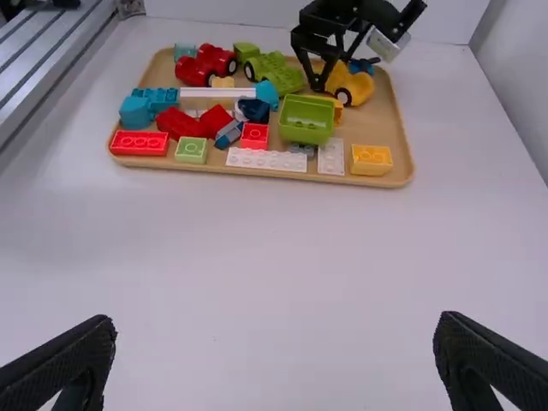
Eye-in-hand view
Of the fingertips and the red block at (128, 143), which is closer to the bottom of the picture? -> The fingertips are closer to the bottom edge than the red block at (128, 143).
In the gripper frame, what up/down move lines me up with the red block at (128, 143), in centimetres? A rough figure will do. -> Move the gripper 3 centimeters down.
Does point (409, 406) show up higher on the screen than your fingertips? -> No.
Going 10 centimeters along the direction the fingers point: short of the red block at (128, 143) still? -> yes
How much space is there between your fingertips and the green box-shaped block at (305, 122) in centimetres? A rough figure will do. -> 37 centimeters.
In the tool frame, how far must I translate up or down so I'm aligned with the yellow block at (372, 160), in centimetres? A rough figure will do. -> The gripper should go 5 centimeters down.
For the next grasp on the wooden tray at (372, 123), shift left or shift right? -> It's right for the wooden tray.
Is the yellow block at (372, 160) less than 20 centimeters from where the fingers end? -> no
